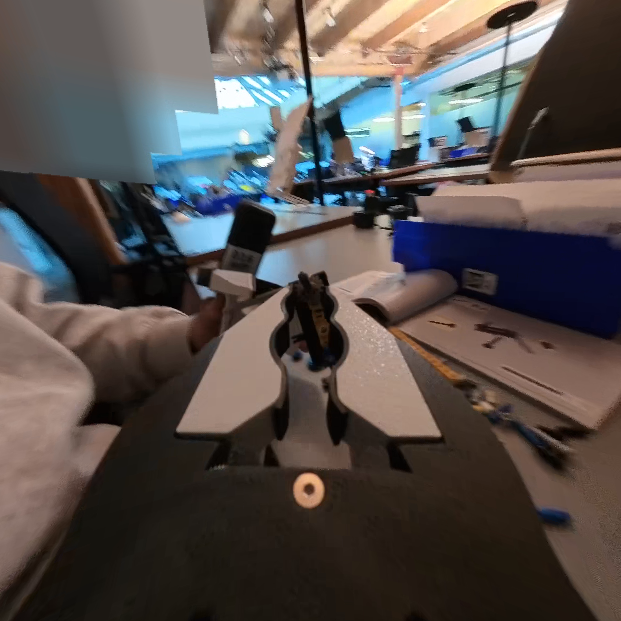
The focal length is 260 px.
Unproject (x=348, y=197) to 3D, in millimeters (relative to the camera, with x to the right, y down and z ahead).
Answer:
(518, -1537, 3553)

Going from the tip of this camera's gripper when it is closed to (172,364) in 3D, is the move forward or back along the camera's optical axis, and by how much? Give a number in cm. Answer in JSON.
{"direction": "forward", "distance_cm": 14.0}

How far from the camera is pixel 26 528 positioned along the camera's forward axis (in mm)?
130

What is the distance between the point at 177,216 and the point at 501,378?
194.5 cm

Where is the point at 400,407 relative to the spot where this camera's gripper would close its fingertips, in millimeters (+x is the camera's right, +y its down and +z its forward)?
(24, 40, -83)

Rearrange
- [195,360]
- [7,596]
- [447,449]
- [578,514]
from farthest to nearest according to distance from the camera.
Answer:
[578,514] > [7,596] > [195,360] > [447,449]

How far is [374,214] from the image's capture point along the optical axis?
33.59 inches

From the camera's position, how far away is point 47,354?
0.213 metres

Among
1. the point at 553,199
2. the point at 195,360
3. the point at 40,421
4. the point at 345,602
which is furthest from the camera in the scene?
the point at 553,199

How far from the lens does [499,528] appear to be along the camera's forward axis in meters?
0.048

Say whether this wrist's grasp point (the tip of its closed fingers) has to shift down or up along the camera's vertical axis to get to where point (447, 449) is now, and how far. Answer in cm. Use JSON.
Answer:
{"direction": "down", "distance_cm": 4.7}

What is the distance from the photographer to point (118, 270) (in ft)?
2.939

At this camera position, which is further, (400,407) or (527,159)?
(527,159)

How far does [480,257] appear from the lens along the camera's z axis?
13.08 inches

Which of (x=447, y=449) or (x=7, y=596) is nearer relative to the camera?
(x=447, y=449)

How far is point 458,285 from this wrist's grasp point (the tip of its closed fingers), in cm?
31.4

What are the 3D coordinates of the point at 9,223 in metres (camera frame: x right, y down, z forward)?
(-3.865, -1.122, 3.342)

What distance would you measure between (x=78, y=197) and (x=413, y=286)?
1919 mm

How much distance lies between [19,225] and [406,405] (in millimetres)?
5269

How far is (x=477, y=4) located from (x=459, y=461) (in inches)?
281.14

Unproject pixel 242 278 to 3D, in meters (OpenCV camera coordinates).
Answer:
(-0.045, -0.021, 0.172)

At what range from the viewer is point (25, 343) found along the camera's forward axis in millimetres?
202

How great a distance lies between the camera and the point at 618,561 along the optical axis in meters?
0.128

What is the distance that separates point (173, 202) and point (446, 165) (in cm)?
368.2

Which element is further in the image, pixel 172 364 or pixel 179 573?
pixel 172 364

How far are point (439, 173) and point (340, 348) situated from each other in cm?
254.9

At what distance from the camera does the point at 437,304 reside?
14.22 inches
